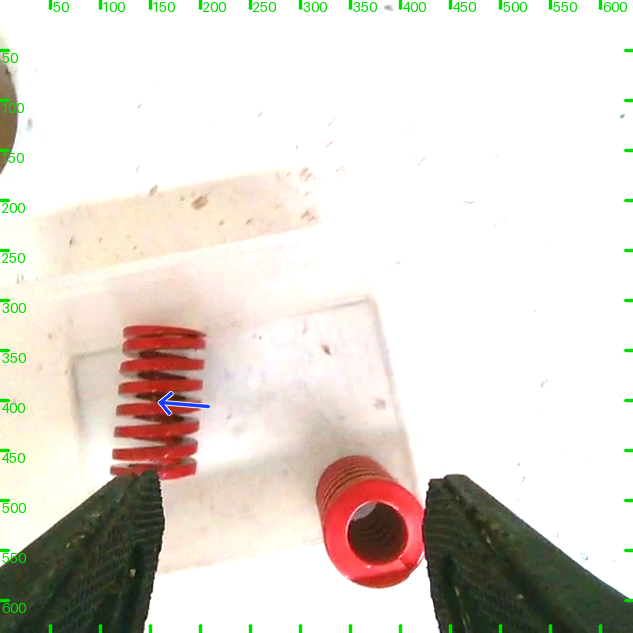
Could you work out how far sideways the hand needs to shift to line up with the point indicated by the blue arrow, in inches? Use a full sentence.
Taken left-right from the claw, the point indicated by the blue arrow is located 1.8 in left.
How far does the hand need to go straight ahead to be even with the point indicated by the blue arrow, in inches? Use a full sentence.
Depth-wise, along the approach, the point indicated by the blue arrow lies in front of the fingers by 2.8 in.
